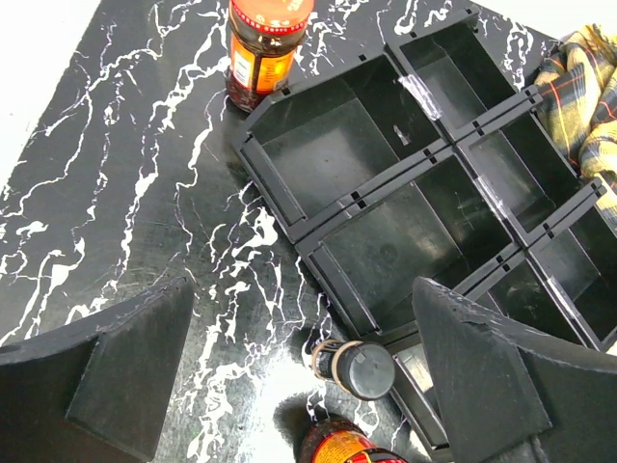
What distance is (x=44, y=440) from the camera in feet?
0.22

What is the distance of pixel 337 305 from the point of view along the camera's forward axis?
345 mm

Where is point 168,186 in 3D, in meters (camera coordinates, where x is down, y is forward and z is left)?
(-0.048, 0.369, 0.140)

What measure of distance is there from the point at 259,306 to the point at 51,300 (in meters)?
0.18

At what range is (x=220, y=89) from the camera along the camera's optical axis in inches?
15.96

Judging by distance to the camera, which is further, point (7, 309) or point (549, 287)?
point (549, 287)

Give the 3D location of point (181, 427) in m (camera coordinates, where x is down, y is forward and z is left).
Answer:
(0.168, 0.326, 0.112)

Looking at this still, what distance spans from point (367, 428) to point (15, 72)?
1.587ft

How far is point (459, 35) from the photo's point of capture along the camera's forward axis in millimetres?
443

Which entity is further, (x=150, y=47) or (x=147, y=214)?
(x=150, y=47)

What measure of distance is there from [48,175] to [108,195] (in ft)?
0.18

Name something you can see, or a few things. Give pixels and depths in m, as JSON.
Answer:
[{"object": "small black-capped shaker", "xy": [356, 367], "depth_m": 0.265}]

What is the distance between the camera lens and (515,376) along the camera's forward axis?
0.08 meters

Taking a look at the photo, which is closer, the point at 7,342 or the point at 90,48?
the point at 7,342

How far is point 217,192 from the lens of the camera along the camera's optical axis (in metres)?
0.38

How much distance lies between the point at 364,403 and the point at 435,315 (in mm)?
279

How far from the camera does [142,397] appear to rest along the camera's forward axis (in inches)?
4.02

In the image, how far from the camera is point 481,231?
0.38 meters
